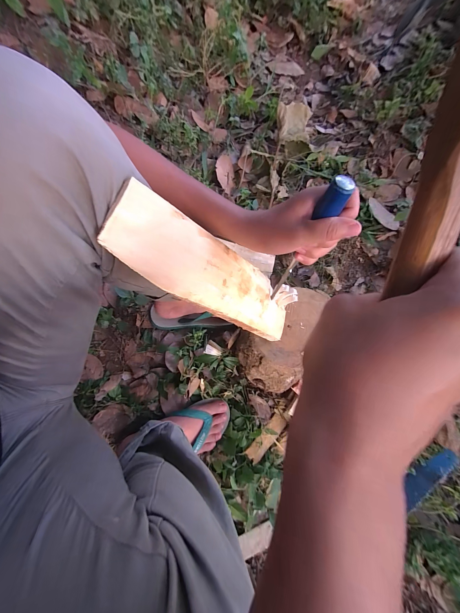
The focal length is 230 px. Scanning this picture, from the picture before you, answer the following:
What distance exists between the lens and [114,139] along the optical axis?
8.03 inches

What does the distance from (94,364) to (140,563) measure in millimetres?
471

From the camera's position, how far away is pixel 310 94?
0.882 metres

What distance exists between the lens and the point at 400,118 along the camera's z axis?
0.784 metres

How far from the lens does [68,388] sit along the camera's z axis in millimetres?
394

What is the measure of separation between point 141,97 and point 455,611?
4.685 feet

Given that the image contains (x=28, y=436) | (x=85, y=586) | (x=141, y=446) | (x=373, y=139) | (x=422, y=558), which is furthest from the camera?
(x=373, y=139)

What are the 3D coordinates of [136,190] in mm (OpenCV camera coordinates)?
(-88, -109, 221)

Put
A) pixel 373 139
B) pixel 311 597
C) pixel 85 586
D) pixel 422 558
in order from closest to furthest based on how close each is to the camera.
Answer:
pixel 311 597
pixel 85 586
pixel 422 558
pixel 373 139

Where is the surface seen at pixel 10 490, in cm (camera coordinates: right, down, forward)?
(-22.8, 19.1, 24.3)

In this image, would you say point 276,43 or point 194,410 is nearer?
point 194,410

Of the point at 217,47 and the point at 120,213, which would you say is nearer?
the point at 120,213

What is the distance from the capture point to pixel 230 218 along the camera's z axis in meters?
0.290

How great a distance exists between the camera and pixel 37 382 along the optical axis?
1.099 ft

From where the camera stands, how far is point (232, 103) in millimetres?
776

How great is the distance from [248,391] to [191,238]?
1.413ft

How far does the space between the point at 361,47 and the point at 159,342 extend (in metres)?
1.347

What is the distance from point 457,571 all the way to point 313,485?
696mm

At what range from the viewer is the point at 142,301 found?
600mm

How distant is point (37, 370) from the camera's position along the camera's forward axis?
31.9 centimetres

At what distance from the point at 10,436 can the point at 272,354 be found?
0.410 m

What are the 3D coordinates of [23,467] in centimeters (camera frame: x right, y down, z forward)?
(-23.5, 18.3, 26.6)

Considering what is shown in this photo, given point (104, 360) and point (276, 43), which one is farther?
point (276, 43)
